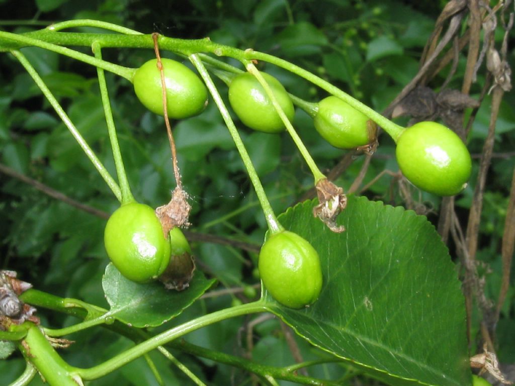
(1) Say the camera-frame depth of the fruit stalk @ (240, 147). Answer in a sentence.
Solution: It's 93 mm away.
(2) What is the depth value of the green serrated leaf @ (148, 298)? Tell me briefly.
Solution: About 105 mm.
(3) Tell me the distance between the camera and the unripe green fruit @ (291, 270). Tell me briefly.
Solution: Around 91 mm.
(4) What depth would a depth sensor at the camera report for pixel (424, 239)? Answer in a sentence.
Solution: I'd say 105 mm.
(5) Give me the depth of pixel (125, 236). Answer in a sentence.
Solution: Pixel (125, 236) sits about 91 mm away.
